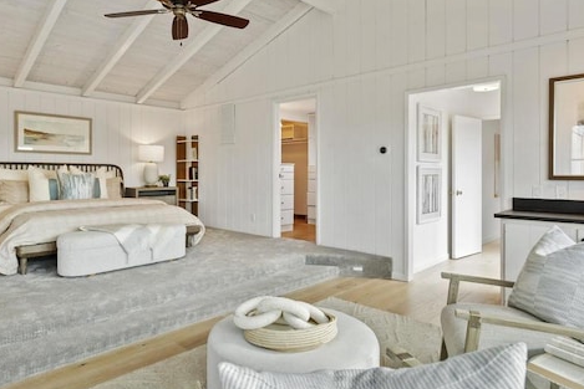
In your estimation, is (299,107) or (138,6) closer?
(138,6)

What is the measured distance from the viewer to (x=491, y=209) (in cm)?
747

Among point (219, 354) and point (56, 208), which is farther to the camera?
point (56, 208)

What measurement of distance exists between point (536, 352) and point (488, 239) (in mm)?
6247

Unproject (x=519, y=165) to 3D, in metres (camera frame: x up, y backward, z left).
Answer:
(0.27, -3.95, -2.13)

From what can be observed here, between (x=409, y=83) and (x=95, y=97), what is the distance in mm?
5050

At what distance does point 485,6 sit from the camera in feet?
13.5

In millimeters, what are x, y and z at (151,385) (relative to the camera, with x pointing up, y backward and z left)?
(-1118, -2319, 823)

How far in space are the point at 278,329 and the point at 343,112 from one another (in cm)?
373

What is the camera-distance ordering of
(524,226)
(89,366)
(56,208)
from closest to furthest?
(89,366) → (524,226) → (56,208)

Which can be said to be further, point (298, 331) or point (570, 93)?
point (570, 93)

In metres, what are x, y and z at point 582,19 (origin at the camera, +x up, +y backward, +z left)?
(1.49, -3.59, -2.45)

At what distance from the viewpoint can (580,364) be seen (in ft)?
4.53

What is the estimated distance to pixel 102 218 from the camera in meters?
4.26

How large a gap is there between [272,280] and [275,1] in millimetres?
3602

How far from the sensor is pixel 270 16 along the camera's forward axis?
5.63 m

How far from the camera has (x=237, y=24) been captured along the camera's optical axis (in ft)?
12.2

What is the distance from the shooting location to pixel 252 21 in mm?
5651

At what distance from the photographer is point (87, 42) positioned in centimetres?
527

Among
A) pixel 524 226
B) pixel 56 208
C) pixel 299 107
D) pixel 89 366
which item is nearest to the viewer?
pixel 89 366

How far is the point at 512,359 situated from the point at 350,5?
5.08 m

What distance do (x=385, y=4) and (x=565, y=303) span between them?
3901 mm

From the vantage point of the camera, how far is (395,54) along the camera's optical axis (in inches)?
187
